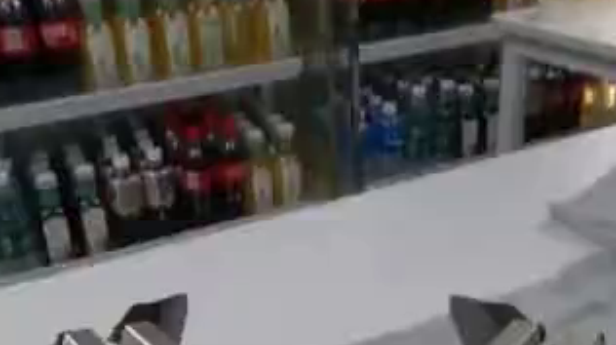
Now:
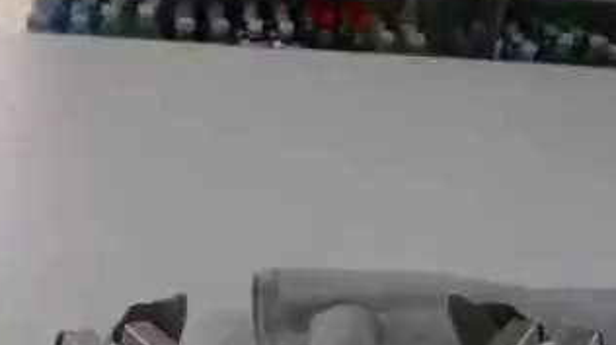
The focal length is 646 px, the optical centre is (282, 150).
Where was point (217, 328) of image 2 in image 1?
out of view
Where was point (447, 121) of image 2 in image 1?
[380, 289]
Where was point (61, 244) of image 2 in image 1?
out of view
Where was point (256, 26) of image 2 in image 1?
[122, 162]
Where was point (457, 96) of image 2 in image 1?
[376, 247]
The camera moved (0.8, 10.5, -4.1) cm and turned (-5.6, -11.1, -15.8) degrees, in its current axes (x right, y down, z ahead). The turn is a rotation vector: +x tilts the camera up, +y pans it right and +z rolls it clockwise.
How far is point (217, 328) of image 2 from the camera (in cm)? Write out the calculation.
Match in image 1: out of view, so can't triangulate
Depth ≈ 27.4 cm
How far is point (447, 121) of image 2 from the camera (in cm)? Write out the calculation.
Match in image 1: (380, 289)
Lens distortion: small
Corrected for the turn = (380, 289) rotated by (5.6, 11.1, 15.8) degrees = (474, 269)
Disparity in y = 269 - 121 = 148 px
Pixels from centre = 269 - 150 = 119 px
Depth = (focal length · move down - pixels from centre · move ahead) / disparity = (646 · 10.5 - 119 · (-4.1)) / 148 = (6783 - (-487.9)) / 148 = 7270.9 / 148 = 49.1 cm
